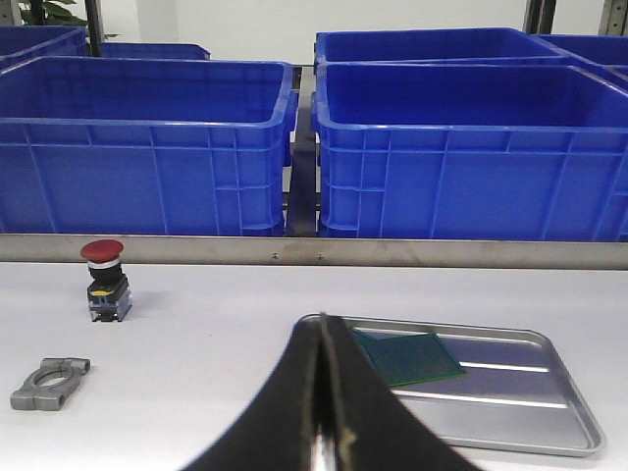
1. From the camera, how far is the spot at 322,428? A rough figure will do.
The spot at 322,428 is at a depth of 10 centimetres.
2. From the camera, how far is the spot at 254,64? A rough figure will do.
The spot at 254,64 is at a depth of 80 centimetres.
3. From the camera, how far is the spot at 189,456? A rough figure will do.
The spot at 189,456 is at a depth of 34 centimetres.
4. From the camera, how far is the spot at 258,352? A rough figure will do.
The spot at 258,352 is at a depth of 44 centimetres.
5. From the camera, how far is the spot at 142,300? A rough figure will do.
The spot at 142,300 is at a depth of 53 centimetres.
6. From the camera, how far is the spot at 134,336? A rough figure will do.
The spot at 134,336 is at a depth of 47 centimetres.
